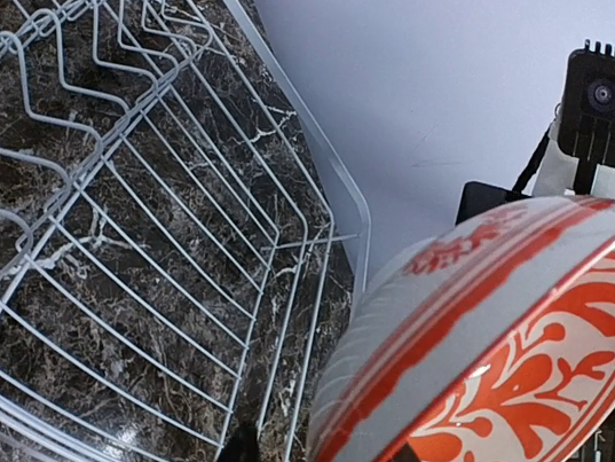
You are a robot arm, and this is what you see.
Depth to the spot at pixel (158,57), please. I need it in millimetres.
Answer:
339 millimeters
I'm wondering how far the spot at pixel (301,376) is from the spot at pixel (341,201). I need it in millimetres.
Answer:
306 millimeters
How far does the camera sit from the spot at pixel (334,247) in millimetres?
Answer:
588 millimeters
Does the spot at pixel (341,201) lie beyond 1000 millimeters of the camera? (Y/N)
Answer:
N
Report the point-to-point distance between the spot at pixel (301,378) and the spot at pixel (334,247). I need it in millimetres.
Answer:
222 millimeters
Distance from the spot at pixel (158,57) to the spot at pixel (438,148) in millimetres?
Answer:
433 millimeters
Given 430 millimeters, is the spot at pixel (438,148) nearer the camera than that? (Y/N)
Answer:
N
